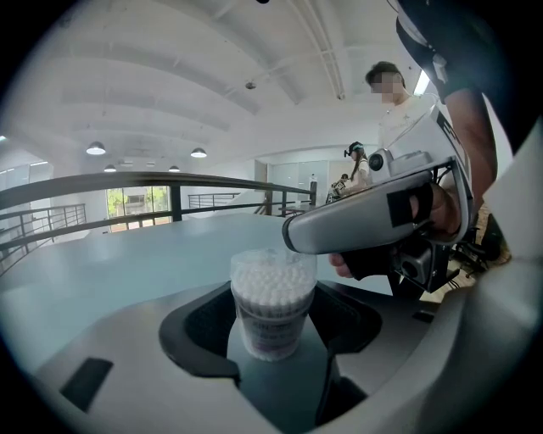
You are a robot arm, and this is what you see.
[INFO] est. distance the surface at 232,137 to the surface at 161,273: 5.6 m
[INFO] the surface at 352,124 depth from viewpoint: 2.5 m
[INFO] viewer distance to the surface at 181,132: 4.0 m
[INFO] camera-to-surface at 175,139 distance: 4.1 m
